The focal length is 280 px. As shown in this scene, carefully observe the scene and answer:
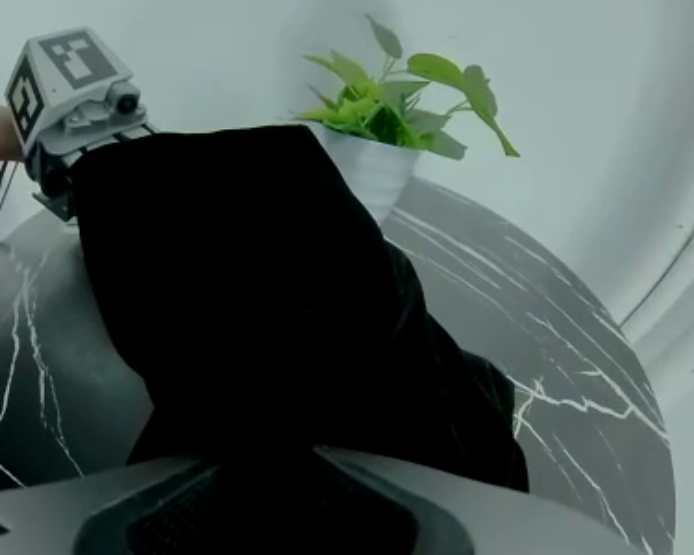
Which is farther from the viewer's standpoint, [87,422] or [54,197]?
[54,197]

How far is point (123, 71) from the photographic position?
0.517 feet

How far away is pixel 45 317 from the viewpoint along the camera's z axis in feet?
0.404

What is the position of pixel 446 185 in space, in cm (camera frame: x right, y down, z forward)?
(23.1, -20.9, 64.2)

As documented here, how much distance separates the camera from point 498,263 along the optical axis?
0.360 meters

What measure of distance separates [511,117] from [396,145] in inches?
18.95

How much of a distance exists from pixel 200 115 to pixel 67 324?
0.522 metres

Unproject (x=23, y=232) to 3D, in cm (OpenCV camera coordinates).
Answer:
(-34.2, -6.5, 18.0)

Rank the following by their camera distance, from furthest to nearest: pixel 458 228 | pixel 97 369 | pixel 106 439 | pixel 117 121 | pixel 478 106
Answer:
pixel 458 228
pixel 478 106
pixel 117 121
pixel 97 369
pixel 106 439

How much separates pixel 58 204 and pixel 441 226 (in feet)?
1.458

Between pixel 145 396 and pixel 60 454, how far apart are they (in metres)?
0.055

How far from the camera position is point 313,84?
19.67 inches

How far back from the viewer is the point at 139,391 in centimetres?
11.6

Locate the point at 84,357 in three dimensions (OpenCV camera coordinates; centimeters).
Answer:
(-15.4, 4.5, 11.6)

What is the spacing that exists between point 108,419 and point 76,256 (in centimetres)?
16.9

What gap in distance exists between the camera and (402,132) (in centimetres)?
26.2

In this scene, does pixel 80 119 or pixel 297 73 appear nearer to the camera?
pixel 80 119

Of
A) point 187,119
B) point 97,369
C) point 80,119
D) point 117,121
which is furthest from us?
point 187,119

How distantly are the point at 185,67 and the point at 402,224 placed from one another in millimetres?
507

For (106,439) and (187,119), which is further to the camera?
(187,119)

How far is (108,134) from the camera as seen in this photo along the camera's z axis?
162 millimetres

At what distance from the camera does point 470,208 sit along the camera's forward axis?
52.1 cm

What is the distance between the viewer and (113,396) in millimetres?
107
